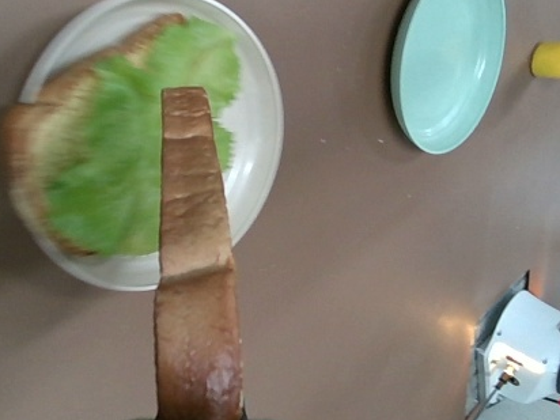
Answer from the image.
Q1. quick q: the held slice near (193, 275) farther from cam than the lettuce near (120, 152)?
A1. no

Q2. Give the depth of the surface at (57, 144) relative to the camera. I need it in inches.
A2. 10.7 inches

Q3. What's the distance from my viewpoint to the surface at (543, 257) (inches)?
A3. 42.2 inches

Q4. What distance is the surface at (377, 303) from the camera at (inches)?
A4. 25.9 inches

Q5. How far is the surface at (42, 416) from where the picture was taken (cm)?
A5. 36.6 centimetres

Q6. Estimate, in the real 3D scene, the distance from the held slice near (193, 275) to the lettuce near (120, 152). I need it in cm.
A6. 19.2 centimetres

